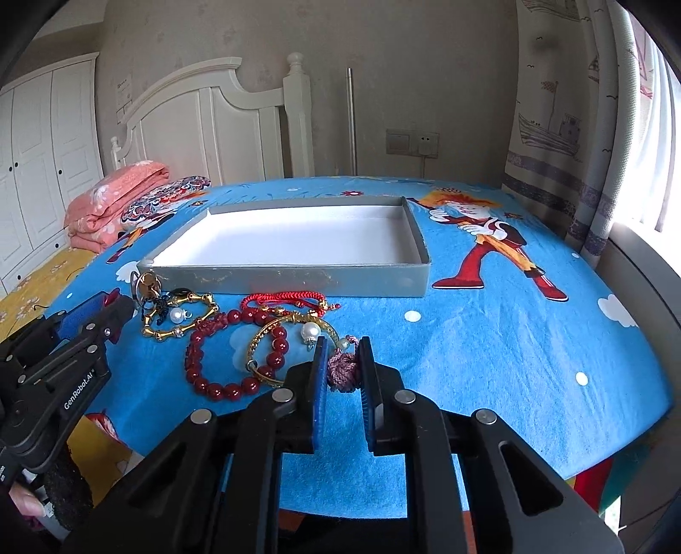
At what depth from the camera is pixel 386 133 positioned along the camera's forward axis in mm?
777

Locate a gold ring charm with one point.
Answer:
(147,284)

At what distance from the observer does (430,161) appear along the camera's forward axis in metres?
0.79

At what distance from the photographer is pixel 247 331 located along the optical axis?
0.19 m

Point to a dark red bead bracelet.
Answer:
(213, 379)

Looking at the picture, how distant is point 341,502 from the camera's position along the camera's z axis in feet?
0.30

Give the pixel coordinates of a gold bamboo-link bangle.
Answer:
(183,318)

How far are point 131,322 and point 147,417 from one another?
4.76 inches

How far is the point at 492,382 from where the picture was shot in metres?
0.14

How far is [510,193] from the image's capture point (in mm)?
517

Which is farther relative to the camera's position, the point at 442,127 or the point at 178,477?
the point at 442,127

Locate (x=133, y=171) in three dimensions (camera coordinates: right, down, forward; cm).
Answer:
(-100.1, -52.7, 87.8)

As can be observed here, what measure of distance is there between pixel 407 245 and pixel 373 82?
74.4cm

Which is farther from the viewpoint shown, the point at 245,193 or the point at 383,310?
the point at 245,193

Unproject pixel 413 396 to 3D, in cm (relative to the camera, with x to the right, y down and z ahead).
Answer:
(2.1, 3.4, 7.1)

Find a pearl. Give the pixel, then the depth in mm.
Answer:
(310, 332), 177 mm

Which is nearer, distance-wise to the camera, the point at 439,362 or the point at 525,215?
the point at 439,362

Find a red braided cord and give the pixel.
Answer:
[281, 298]

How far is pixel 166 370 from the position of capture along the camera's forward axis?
0.511ft

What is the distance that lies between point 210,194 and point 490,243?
0.57 metres

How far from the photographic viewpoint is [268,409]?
66 millimetres

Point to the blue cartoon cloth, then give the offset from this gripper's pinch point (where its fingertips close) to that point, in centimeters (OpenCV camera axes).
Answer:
(490,362), offset (9.9, 1.9, 2.4)

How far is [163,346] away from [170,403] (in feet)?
0.20
